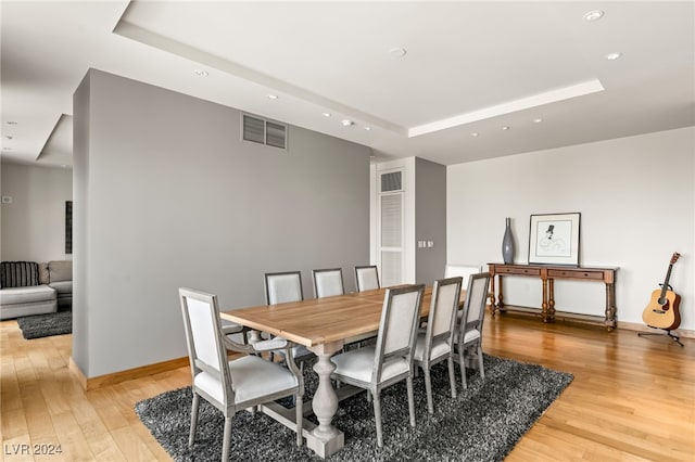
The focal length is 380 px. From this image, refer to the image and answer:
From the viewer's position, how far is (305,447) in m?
2.22

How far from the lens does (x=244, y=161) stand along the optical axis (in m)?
4.14

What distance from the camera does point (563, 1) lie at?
231 centimetres

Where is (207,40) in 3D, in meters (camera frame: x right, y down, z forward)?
(-1.04, -1.42, 2.80)

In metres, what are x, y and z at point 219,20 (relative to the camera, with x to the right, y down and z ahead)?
(-0.86, -1.43, 2.54)

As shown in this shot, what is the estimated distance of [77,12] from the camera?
7.59 feet

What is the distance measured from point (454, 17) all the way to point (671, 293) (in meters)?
4.35

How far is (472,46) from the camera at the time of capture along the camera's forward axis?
2887 mm

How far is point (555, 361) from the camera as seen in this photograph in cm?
380

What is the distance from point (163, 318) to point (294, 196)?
1985 millimetres

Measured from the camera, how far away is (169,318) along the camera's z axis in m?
3.57

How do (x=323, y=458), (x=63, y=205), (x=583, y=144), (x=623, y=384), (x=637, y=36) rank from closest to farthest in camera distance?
(x=323, y=458)
(x=637, y=36)
(x=623, y=384)
(x=583, y=144)
(x=63, y=205)

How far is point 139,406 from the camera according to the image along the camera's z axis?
2750 mm

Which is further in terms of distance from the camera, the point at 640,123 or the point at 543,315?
the point at 543,315

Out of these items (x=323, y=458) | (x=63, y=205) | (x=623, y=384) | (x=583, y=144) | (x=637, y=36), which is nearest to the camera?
(x=323, y=458)

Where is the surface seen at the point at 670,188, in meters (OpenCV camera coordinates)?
(4.17, -0.55, 4.85)

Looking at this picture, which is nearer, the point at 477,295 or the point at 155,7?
the point at 155,7

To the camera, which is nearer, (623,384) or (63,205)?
(623,384)

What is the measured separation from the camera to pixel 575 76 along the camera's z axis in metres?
3.38

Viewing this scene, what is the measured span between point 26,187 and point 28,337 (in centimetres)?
356

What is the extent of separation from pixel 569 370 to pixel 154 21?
4495mm

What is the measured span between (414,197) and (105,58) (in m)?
4.57

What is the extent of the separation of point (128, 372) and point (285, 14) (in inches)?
125
